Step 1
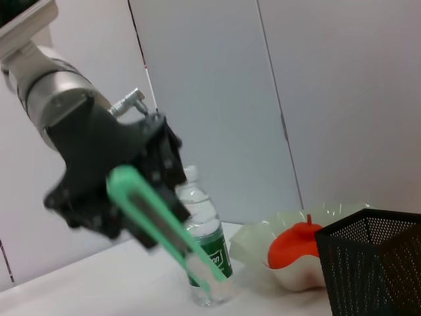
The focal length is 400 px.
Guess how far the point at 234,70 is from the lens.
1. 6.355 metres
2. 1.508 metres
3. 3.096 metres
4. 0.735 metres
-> 4
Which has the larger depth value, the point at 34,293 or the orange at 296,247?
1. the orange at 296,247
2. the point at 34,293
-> 2
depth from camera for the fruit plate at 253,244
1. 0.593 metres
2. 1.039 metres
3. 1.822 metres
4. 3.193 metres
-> 1
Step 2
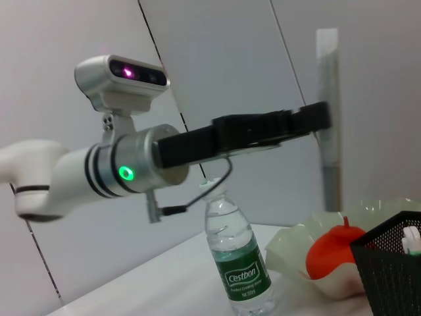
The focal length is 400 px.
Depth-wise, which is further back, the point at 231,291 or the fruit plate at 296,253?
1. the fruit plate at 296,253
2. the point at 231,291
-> 1
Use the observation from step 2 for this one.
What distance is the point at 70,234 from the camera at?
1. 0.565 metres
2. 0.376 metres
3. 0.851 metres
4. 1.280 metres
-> 3
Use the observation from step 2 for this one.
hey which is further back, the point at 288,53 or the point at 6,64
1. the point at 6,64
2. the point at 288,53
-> 1
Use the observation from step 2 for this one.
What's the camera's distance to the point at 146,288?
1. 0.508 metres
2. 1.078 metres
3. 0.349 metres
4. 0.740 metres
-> 4
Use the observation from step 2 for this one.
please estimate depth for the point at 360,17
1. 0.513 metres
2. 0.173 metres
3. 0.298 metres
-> 1
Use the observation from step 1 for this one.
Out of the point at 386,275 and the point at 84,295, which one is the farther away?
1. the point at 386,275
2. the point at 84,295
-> 2
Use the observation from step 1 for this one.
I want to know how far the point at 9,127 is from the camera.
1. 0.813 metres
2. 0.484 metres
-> 1
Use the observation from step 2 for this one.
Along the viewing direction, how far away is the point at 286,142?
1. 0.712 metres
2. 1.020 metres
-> 1
